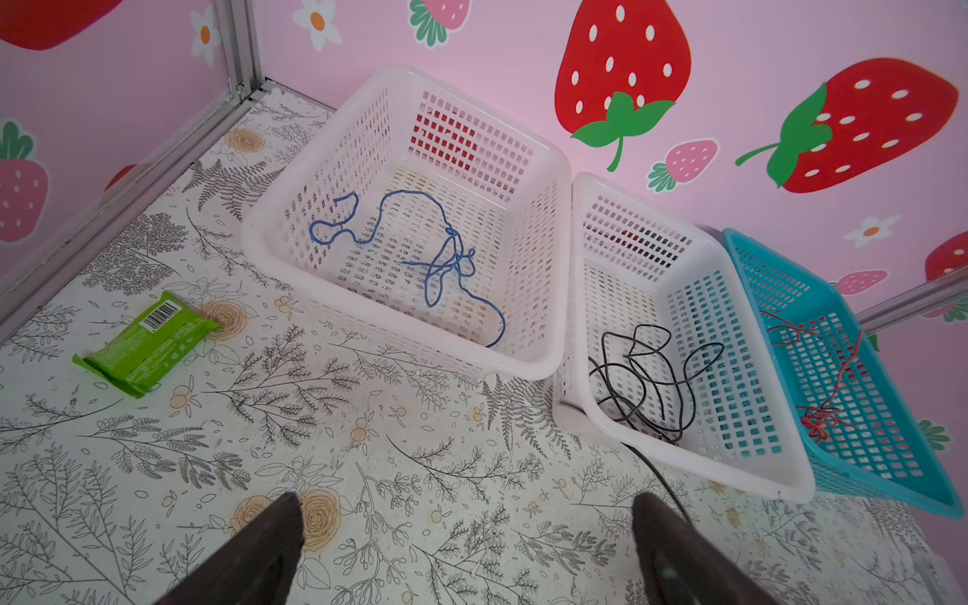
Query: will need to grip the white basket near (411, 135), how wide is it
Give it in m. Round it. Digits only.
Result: 0.27
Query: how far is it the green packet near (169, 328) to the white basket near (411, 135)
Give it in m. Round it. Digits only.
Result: 0.36
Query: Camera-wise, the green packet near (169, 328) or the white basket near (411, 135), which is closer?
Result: green packet
